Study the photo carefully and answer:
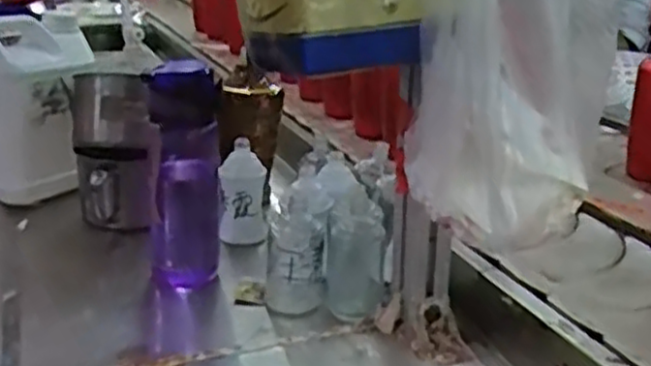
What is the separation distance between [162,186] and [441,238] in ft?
0.88

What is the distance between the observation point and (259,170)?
0.83 metres

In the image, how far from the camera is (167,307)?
73.6 cm

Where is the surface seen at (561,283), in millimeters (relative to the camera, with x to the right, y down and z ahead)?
(233, 99, 732)

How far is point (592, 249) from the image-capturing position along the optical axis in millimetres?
805

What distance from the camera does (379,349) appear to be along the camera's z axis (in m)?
0.68

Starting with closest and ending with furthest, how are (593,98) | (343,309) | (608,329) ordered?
1. (593,98)
2. (608,329)
3. (343,309)

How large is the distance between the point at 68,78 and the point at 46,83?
4.6cm

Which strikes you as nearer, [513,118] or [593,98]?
[513,118]

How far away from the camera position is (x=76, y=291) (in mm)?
823

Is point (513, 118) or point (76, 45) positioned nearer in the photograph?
point (513, 118)

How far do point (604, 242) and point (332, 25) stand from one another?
46.5 cm

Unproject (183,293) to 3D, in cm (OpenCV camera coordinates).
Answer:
(-14.2, 11.1, 74.0)

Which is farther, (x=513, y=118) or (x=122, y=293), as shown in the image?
(x=122, y=293)

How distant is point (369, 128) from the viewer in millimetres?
1159

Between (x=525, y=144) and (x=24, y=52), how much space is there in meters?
0.65

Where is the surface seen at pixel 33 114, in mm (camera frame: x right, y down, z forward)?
(-347, -81, 874)

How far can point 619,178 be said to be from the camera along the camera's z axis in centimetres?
102.5

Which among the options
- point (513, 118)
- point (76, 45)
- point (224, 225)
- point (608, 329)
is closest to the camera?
point (513, 118)

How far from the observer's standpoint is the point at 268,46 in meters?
0.57

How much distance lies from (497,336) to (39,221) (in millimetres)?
554

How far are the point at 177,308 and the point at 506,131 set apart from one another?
0.40 metres

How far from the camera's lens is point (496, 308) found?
2.448 ft
